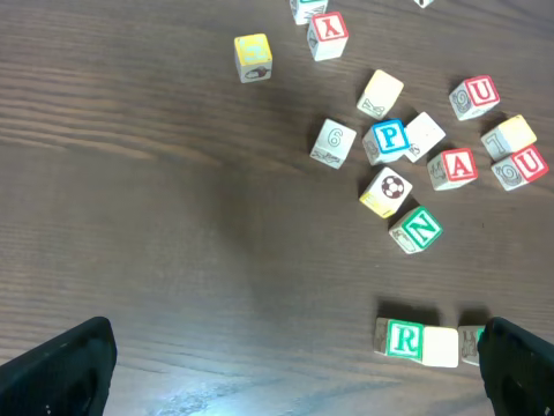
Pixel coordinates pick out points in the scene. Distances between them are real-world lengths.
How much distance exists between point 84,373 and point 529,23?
53.3 centimetres

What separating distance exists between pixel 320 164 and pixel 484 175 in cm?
16.8

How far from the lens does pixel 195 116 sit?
1.169 ft

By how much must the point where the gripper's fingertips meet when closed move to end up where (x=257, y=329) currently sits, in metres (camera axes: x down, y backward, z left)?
(0.069, -0.222, 0.019)

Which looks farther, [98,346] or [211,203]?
[211,203]

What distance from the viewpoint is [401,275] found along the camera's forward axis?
0.337 m

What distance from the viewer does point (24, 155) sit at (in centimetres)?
33.6

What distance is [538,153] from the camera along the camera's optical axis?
34.3 cm

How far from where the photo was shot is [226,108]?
361 millimetres

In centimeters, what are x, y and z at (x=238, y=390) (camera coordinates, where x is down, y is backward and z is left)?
(14.8, -30.5, 3.1)

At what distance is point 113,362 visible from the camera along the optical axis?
9.9cm

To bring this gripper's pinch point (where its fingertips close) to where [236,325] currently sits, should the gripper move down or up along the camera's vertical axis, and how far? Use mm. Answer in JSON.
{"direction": "down", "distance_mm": 65}

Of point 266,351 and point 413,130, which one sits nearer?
point 266,351

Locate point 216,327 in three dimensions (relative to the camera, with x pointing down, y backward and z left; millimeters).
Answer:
(100, -315, 50)

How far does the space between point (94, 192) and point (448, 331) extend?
1.057 feet

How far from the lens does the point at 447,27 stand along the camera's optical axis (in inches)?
15.94

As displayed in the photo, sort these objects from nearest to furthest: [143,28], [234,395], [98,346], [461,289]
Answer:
[98,346] < [234,395] < [461,289] < [143,28]

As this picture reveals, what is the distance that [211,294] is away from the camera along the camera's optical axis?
0.321 metres

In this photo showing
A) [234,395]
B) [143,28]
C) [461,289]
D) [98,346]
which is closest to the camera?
[98,346]

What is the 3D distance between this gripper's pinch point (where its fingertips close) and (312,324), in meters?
0.237

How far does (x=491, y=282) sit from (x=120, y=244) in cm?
33.7

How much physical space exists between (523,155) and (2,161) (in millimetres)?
470

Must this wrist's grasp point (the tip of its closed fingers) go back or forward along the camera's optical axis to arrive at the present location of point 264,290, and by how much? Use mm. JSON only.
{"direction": "forward", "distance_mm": 230}

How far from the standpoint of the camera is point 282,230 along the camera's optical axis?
338 mm

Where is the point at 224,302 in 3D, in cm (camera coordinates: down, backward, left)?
(8.0, -32.0, 4.4)

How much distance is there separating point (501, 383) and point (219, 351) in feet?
0.850
